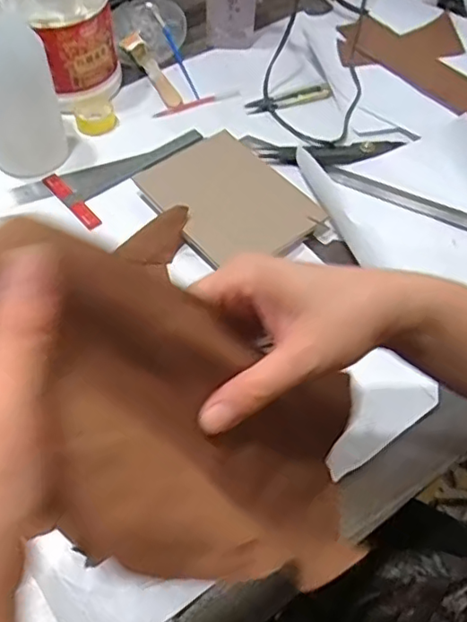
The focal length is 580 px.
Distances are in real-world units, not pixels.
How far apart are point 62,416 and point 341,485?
27.5 cm

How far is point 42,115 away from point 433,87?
1.837 feet

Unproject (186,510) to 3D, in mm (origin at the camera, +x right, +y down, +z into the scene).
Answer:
(-18, 77, 225)

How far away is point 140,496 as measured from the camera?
217 millimetres

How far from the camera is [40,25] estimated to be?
23.67 inches

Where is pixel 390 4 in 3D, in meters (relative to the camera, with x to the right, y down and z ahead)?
(0.250, -0.491, 0.942)

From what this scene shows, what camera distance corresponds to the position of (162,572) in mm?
226

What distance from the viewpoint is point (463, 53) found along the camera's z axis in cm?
82.2

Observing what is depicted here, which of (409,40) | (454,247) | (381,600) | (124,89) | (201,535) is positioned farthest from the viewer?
(409,40)

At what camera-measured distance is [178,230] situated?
0.545 metres

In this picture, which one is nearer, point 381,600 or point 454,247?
point 381,600

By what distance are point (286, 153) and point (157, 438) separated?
48.2 cm

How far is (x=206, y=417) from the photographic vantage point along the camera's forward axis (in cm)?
28.5

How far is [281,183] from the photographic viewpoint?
0.600 metres

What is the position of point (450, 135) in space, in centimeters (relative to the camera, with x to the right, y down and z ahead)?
(22.9, -18.5, 62.6)

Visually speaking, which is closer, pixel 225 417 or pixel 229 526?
pixel 229 526

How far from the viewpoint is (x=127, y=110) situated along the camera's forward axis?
0.695m

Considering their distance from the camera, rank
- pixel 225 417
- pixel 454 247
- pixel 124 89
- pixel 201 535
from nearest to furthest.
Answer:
pixel 201 535
pixel 225 417
pixel 454 247
pixel 124 89

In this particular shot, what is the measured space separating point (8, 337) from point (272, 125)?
556 mm

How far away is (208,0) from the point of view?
744 millimetres

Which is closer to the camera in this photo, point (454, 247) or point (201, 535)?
point (201, 535)

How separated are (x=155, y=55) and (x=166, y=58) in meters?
0.015

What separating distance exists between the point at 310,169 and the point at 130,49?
31.9 cm
